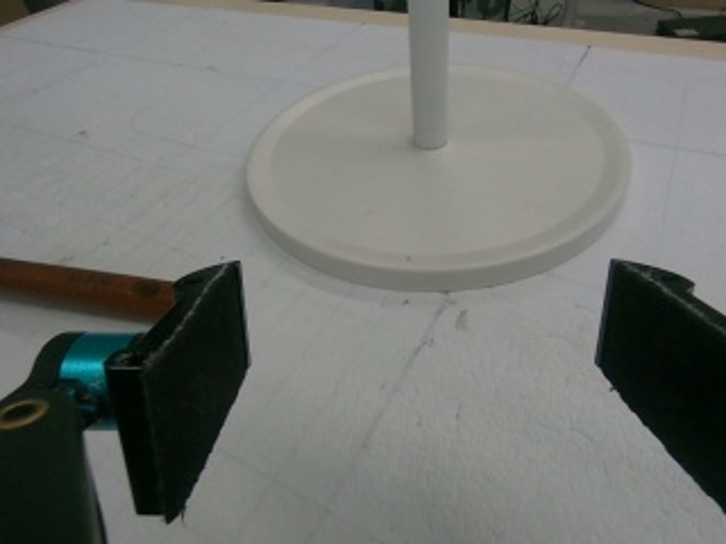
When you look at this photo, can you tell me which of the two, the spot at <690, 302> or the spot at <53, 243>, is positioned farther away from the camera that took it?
the spot at <53, 243>

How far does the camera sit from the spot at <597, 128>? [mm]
270 mm

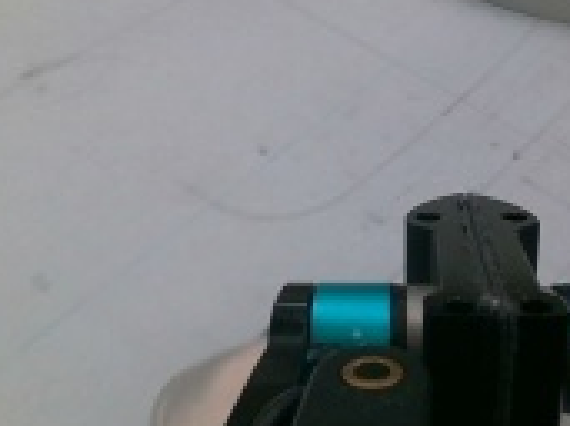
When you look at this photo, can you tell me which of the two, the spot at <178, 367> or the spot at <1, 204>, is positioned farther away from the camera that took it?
the spot at <1, 204>

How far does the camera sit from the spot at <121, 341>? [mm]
171 mm

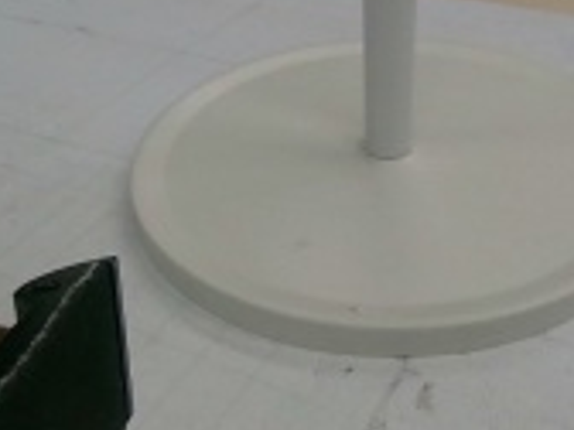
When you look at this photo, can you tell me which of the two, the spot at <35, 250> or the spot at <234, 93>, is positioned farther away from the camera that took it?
the spot at <234, 93>

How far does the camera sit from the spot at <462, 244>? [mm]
250 mm

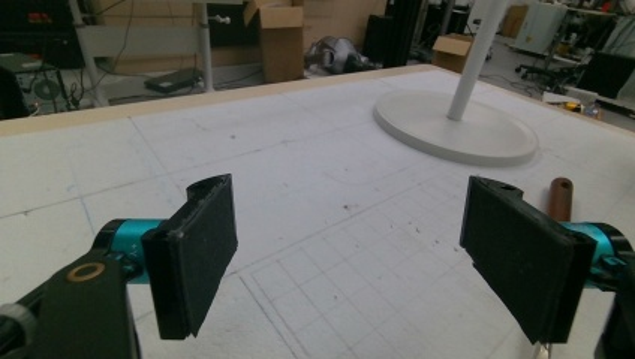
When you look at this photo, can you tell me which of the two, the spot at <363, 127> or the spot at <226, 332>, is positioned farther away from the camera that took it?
the spot at <363, 127>

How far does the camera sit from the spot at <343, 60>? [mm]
2586 mm

